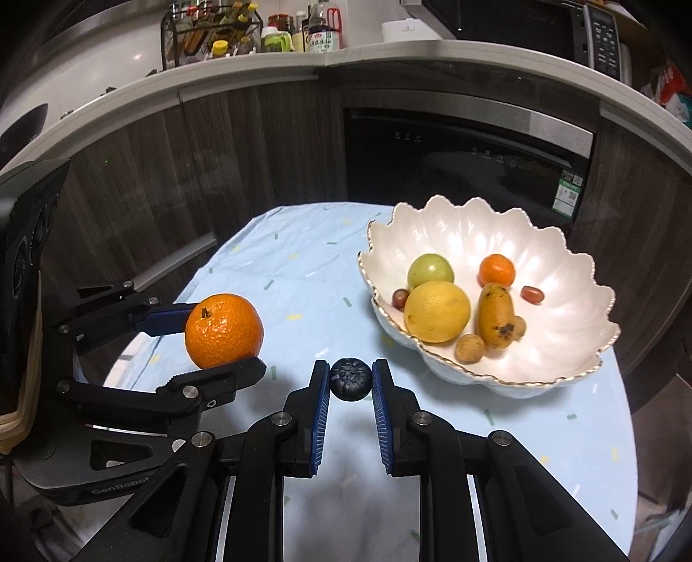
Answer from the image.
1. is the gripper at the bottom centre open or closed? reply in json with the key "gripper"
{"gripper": "open"}
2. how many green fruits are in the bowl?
there's one green fruit in the bowl.
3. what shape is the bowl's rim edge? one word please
scalloped
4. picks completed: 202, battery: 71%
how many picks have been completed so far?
202 picks have been completed so far.
5. Report the depth value at the orange seen at <224, 330>. Answer in a sentence.
The distance between the lens and the orange seen at <224, 330> is 5 inches.
